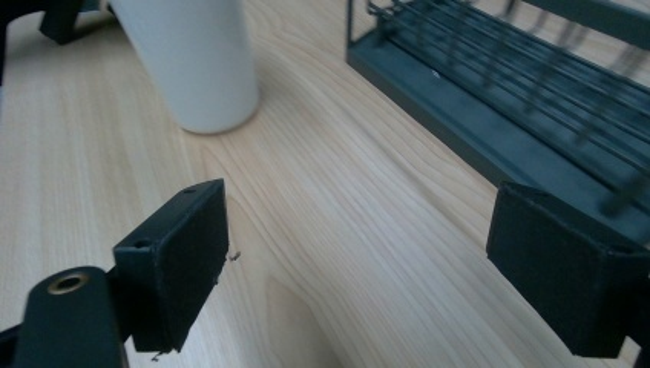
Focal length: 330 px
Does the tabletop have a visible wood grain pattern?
Yes, the tabletop shows a clear wood grain.
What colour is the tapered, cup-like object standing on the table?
White or off-white
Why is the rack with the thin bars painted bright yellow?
It isn't yellow; it's dark.
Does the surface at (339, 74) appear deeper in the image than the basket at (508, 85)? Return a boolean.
true
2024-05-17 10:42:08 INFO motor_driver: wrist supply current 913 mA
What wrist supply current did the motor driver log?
The motor driver logged a wrist supply current of 913 mA.
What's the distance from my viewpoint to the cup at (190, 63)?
18.8 centimeters
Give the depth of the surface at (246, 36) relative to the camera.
20.6 centimeters
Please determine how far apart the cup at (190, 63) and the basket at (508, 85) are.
19.5 centimeters
